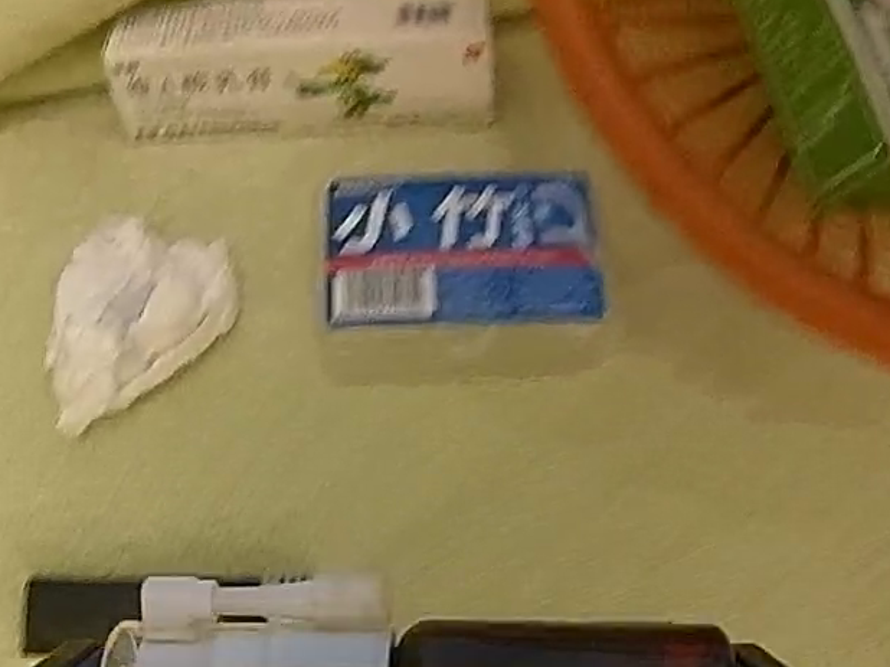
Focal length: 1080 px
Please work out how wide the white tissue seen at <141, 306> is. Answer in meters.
around 0.060 m
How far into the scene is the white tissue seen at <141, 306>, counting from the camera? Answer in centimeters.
around 29.7 cm
